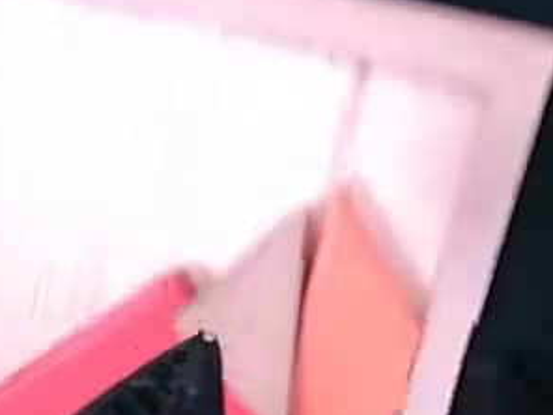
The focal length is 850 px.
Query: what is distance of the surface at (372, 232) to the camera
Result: 18.0 cm
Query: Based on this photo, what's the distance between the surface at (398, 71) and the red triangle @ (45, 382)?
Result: 10.3 cm
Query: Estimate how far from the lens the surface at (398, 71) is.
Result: 16.8 cm
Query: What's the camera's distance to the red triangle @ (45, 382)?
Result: 18.9 cm
